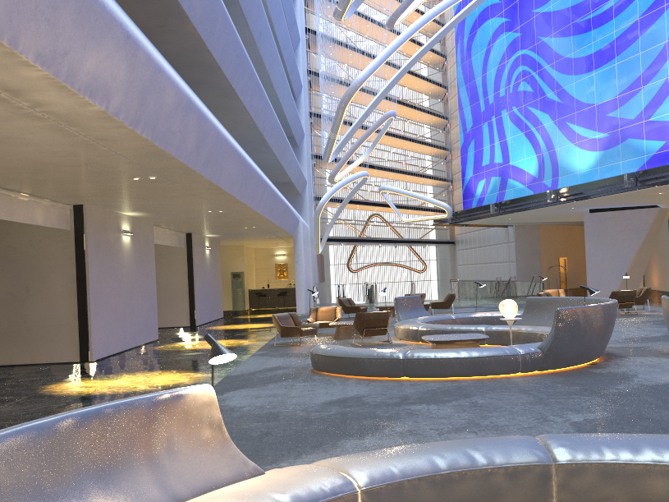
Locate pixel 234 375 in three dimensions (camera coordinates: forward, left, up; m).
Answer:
(12.50, 1.72, -2.13)

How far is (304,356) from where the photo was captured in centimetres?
1494

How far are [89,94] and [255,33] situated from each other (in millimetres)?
14738

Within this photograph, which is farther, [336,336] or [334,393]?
[336,336]

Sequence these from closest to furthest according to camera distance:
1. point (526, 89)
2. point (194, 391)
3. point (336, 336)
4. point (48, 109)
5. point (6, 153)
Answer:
point (194, 391) < point (48, 109) < point (6, 153) < point (336, 336) < point (526, 89)

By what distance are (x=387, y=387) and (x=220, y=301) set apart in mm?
21947

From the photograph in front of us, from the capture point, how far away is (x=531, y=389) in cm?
960

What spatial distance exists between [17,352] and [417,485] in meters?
13.6

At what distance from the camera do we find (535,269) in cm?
4590

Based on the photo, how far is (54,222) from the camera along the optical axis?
49.6ft

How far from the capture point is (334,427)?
25.5 feet

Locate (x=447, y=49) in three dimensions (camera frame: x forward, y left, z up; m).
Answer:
(60.13, -9.34, 16.55)

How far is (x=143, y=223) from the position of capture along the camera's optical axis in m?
20.3

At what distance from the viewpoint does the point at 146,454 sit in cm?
412

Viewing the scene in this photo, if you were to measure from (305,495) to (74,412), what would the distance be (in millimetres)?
1361

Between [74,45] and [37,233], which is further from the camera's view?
[37,233]

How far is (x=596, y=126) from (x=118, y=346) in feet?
69.7

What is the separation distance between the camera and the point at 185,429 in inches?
172

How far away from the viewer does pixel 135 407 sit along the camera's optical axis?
414cm

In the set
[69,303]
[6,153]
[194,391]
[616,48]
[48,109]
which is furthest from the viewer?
[616,48]

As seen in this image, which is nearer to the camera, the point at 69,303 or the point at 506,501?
the point at 506,501

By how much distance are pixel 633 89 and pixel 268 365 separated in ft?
66.7

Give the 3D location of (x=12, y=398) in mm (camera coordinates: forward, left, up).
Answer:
(11088, 4880, -2244)
